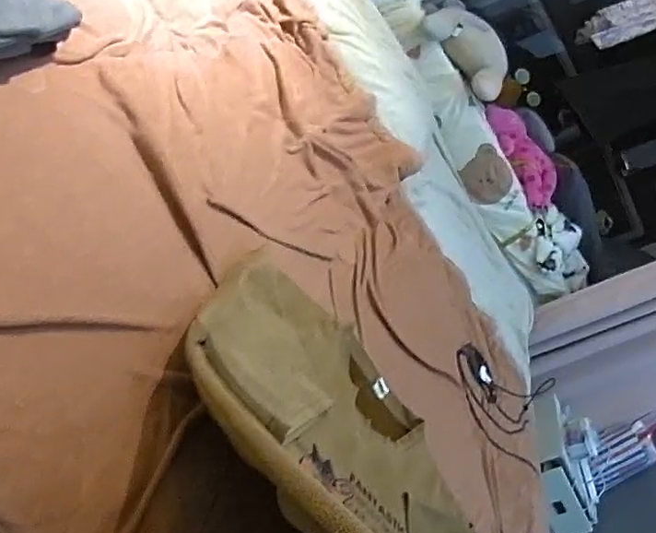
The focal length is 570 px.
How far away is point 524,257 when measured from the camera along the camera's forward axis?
6.678 feet

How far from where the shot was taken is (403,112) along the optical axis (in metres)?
1.30

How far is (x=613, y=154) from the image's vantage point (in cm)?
212.2

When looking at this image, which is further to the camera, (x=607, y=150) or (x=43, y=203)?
(x=607, y=150)

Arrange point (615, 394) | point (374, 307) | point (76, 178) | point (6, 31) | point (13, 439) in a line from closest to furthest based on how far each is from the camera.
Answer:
point (13, 439) → point (6, 31) → point (76, 178) → point (374, 307) → point (615, 394)

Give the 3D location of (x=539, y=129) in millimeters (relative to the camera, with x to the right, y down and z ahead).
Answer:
(806, -587, 2133)

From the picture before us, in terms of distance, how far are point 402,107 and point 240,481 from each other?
1.07 meters

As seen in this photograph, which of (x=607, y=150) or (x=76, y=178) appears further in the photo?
(x=607, y=150)

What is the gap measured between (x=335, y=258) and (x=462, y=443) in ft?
1.28

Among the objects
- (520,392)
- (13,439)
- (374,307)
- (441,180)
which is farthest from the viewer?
(441,180)

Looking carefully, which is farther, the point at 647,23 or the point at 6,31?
the point at 647,23

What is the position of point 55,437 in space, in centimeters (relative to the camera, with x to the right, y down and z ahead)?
(-17.6, 9.6, 32.2)

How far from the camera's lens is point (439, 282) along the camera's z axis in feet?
3.71

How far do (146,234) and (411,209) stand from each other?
2.716ft

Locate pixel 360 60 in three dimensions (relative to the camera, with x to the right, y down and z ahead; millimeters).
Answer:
(58, -466, 1215)

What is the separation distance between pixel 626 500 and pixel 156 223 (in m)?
2.13

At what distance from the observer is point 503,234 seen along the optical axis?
79.40 inches

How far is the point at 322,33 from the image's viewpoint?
1118 millimetres

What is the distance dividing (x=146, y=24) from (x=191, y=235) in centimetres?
34.5

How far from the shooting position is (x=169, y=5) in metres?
0.75

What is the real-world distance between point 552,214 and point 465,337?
112.9 cm

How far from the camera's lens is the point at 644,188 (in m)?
2.63

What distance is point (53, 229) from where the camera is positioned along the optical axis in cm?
40.5
